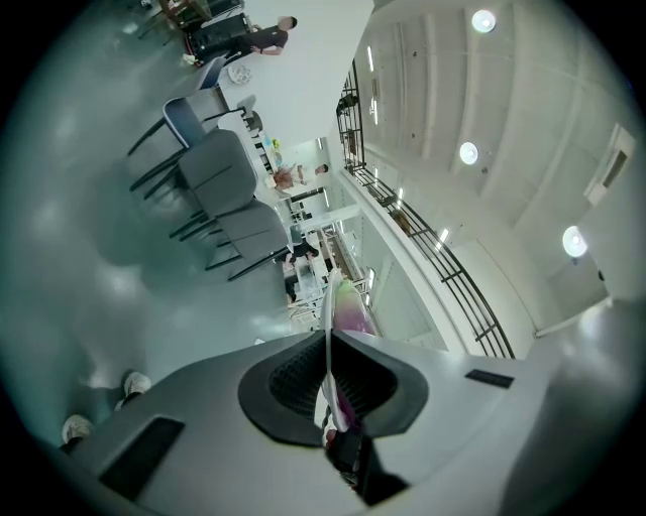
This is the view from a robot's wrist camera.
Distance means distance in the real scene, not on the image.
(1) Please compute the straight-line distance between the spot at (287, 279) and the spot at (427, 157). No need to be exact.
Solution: Measured point to point, the spot at (287, 279) and the spot at (427, 157) are 6.8 metres apart.
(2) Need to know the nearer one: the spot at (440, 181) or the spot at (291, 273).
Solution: In the depth comparison of the spot at (440, 181) and the spot at (291, 273), the closer one is the spot at (291, 273).
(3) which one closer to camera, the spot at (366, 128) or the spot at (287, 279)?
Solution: Between the spot at (287, 279) and the spot at (366, 128), the nearer to the camera turns out to be the spot at (287, 279).
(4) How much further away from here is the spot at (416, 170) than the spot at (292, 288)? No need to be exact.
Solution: Behind the spot at (292, 288), at a greater camera distance, sits the spot at (416, 170), by 1.9 metres.
